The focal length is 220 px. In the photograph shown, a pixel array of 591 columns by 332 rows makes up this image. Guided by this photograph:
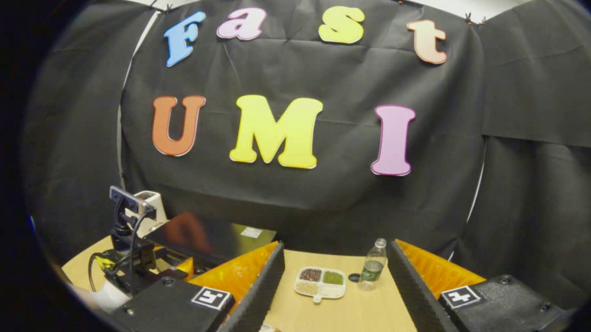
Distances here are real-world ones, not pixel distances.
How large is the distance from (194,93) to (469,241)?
137.3 cm

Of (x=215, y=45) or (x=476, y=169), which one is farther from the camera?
(x=215, y=45)

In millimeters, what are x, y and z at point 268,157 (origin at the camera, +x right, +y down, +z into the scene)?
(-102, -36, 793)

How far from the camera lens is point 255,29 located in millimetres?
706

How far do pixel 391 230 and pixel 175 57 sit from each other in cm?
128.9

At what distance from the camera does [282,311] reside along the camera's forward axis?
0.433 metres

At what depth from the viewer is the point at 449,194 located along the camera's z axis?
0.671m

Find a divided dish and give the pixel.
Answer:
(320,284)

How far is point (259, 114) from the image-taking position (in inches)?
30.51

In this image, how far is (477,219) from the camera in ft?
1.921

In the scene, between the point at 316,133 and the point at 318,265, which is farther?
the point at 316,133

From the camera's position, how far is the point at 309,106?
0.743m

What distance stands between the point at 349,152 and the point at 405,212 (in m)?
0.353

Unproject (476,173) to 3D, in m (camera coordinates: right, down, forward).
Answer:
(0.739, 0.042, 0.627)

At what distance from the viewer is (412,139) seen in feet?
2.235

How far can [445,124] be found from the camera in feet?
2.145

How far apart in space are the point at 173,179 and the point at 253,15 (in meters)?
0.895
